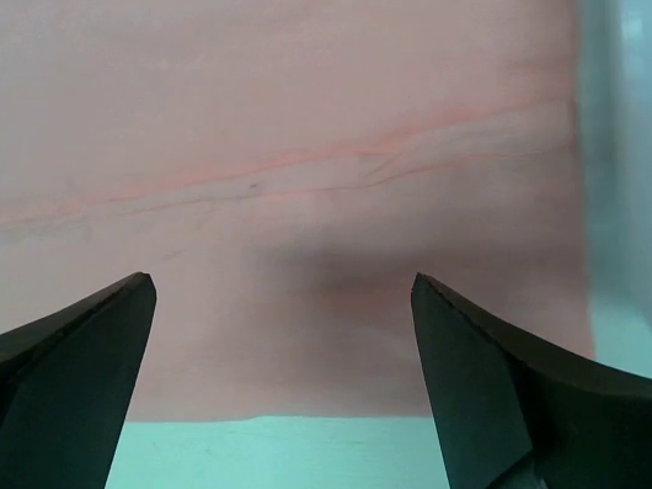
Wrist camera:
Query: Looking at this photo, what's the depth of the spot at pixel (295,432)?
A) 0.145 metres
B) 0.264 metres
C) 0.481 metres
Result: B
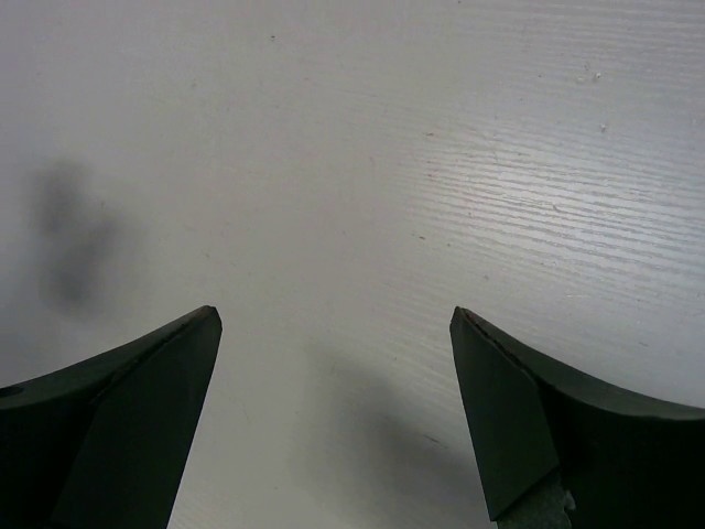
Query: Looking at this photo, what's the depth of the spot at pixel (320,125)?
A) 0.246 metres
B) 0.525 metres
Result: A
